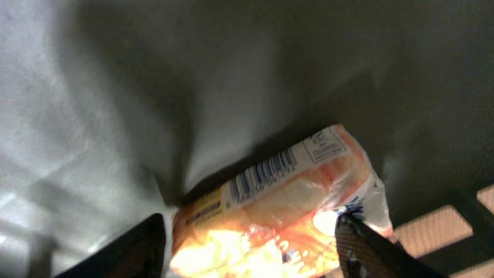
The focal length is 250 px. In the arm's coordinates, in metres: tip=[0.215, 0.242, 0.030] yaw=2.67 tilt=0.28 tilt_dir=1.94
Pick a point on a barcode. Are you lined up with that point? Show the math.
Barcode: pixel (266, 173)
Going straight down, the gripper lands at: (246, 228)
Offset right in the image ≈ 0.008 m
Offset up in the image ≈ 0.022 m
Image right, in the arm's axes = (cos(yaw), sin(yaw)) = (cos(2.67), sin(2.67)) = (-0.891, 0.454)
Image up, in the arm's axes = (-sin(yaw), cos(yaw)) = (-0.454, -0.891)
Move = offset right × image right + offset up × image up = 0.008 × (-0.891, 0.454) + 0.022 × (-0.454, -0.891) = (-0.017, -0.016) m
New position = tip + move = (0.215, 0.242) + (-0.017, -0.016) = (0.198, 0.226) m
Length of the move = √((-0.017)² + (-0.016)²) = 0.023 m
Lined up (within 0.02 m)? 0.023 ≥ 0.02, so no
